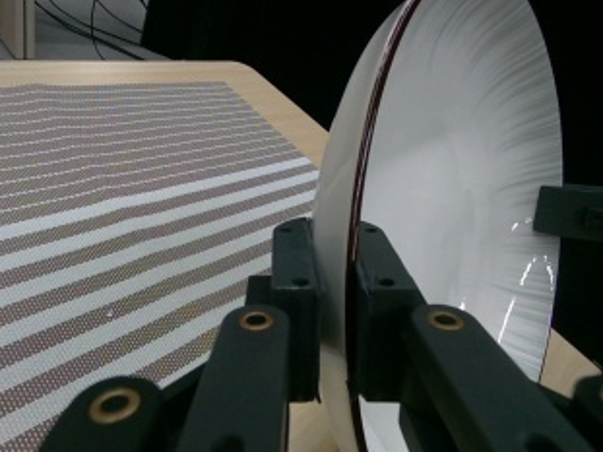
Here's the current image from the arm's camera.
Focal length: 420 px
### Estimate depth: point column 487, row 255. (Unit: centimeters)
About 19.9 cm.

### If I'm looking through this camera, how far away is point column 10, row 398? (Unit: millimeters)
About 195 mm.

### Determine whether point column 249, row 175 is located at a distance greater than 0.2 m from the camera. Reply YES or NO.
YES.

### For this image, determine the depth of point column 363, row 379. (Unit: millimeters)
About 78 mm.

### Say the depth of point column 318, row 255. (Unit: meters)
About 0.095 m.

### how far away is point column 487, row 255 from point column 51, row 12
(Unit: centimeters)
About 219.3 cm.

